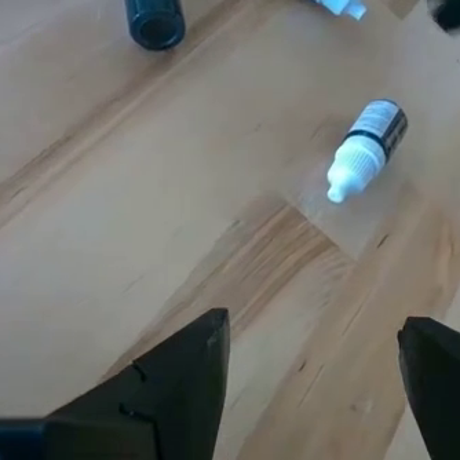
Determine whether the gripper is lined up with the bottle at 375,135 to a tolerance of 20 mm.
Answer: no
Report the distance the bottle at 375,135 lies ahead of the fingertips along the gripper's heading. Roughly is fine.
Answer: about 8 cm
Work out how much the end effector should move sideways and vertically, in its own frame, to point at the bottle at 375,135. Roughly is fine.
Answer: 3 cm to the right, 4 cm up
